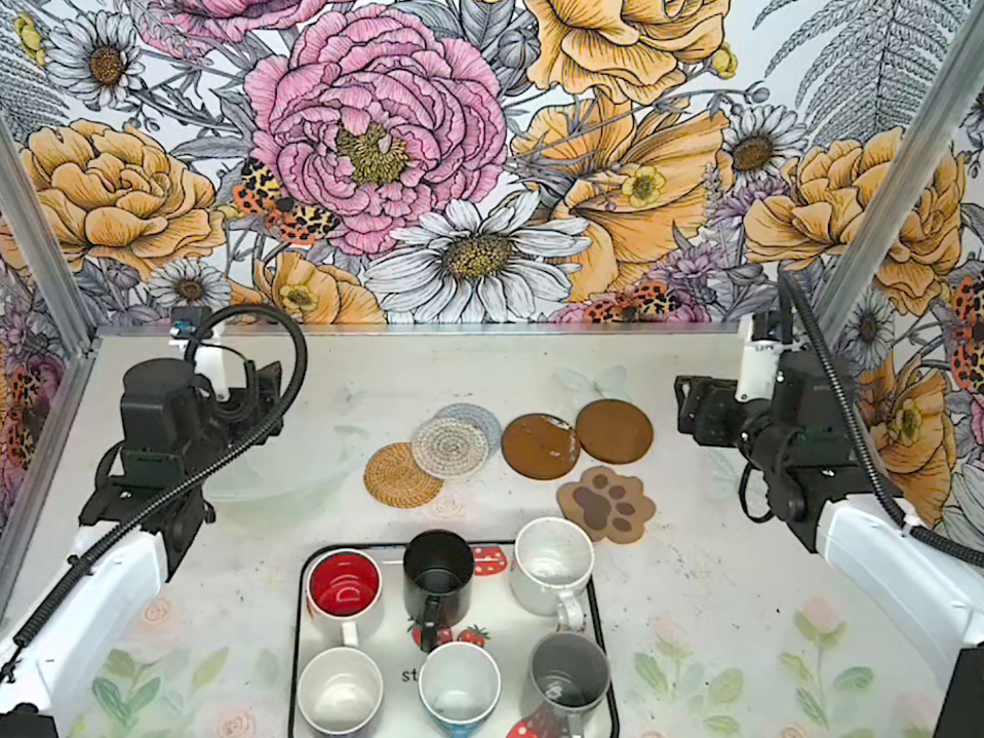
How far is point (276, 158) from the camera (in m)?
1.060
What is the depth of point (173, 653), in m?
0.911
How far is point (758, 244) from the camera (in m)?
1.179
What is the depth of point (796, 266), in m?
1.207
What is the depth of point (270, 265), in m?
1.198
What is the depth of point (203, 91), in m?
0.985
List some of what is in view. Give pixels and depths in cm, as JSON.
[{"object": "black mug", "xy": [438, 566], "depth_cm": 92.1}, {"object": "red interior mug", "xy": [345, 584], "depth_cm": 93.2}, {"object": "white tray with strawberries", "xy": [365, 688], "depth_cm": 85.4}, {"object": "white mug purple handle", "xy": [341, 690], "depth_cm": 86.0}, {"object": "white mug blue handle", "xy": [460, 687], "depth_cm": 85.7}, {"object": "grey mug", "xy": [571, 673], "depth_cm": 84.9}]
